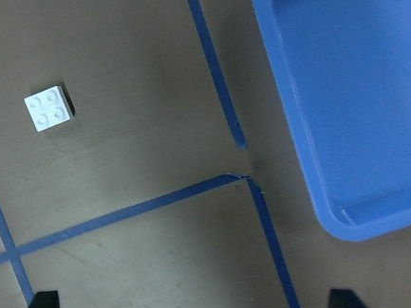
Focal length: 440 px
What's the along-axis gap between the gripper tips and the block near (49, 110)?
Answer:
0.246 m
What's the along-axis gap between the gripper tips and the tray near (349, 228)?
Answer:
0.227 m
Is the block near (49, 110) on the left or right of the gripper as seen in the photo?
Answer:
Left
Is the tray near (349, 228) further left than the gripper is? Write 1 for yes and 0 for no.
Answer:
0
